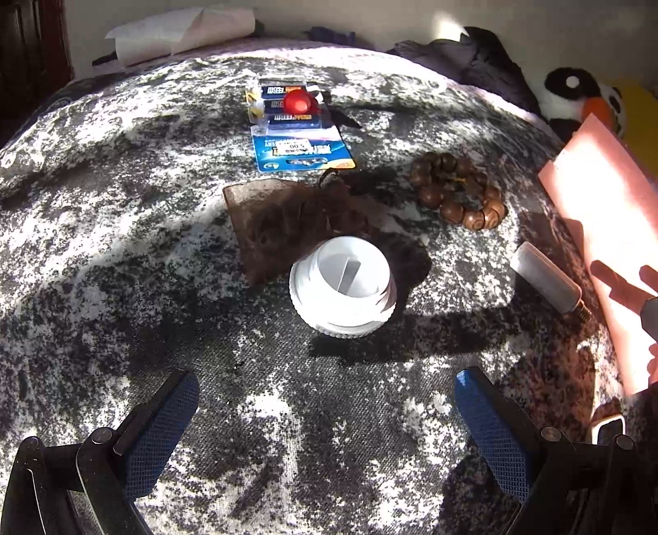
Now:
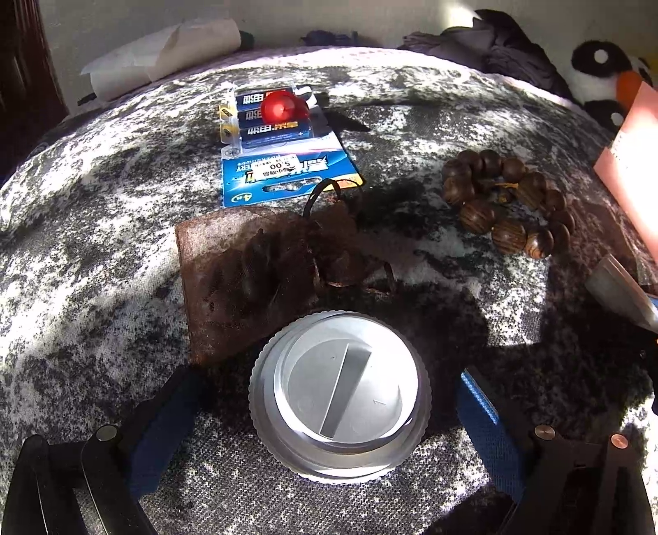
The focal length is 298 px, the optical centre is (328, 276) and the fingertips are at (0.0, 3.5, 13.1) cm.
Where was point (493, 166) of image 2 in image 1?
[448, 164]
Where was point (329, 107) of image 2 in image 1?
[332, 104]
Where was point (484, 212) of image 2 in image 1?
[436, 194]
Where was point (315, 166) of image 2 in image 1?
[322, 150]
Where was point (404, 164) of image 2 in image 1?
[384, 156]
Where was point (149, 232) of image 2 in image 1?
[203, 181]
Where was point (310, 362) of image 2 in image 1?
[329, 260]
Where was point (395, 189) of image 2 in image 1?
[377, 172]
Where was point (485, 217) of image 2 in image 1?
[436, 198]
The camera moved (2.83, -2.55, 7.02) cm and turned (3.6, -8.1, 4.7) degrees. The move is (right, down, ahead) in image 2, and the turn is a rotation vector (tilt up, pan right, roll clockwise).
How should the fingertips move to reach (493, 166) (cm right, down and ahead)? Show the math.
In image 1: (448, 164)
Lens distortion: too large to triangulate
Depth: about 17.2 cm
Right of the camera: about 11.3 cm
Down from the camera: about -7.6 cm
Offset = (right, down, depth) - fingertips = (11.3, -7.6, 17.2) - (0.0, 3.5, 13.1) = (11.3, -11.1, 4.1) cm
Between the fingers? no
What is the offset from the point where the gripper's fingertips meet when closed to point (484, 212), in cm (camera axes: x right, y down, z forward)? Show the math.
In image 1: (436, 194)
Lens distortion: too large to triangulate
Depth: about 13.9 cm
Right of the camera: about 8.2 cm
Down from the camera: about -3.3 cm
Offset = (right, down, depth) - fingertips = (8.2, -3.3, 13.9) - (0.0, 3.5, 13.1) = (8.2, -6.8, 0.8) cm
Between the fingers? no
